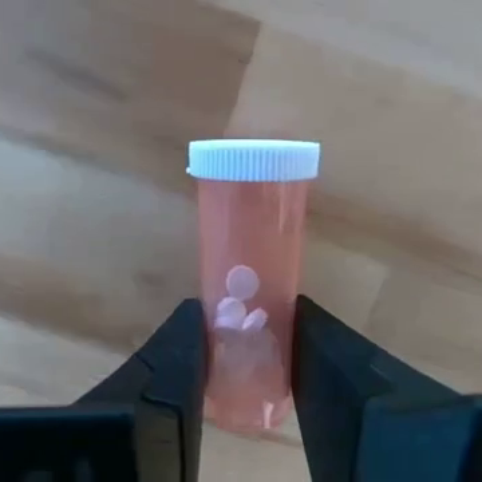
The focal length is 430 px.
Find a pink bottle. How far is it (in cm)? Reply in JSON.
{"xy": [249, 301], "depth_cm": 8.7}
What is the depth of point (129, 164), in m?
0.104
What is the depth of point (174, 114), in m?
0.101
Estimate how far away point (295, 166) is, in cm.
8.2
